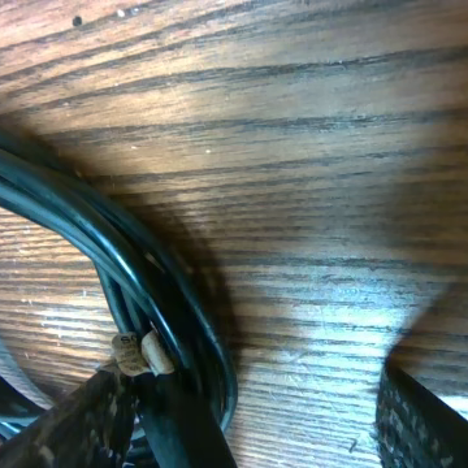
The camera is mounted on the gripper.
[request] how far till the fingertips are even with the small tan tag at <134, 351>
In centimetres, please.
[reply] 0.8
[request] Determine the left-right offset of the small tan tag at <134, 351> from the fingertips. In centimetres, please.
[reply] left by 3.1
